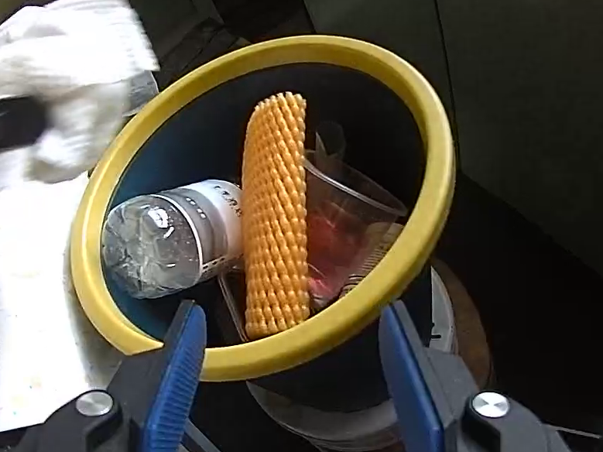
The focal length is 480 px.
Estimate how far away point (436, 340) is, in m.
0.407
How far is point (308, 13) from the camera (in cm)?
98.0
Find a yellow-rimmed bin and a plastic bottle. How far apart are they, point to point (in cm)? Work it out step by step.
Yellow-rimmed bin: at (186, 138), depth: about 34.6 cm
Plastic bottle: at (173, 239), depth: about 25.2 cm
Gap in the image plane: about 6.8 cm
Depth gap = 34.6 - 25.2 = 9.4 cm
Distance = sqrt(gap in the image plane^2 + depth gap^2) = sqrt(6.8^2 + 9.4^2) = 11.6 cm
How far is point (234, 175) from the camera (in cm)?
37.6
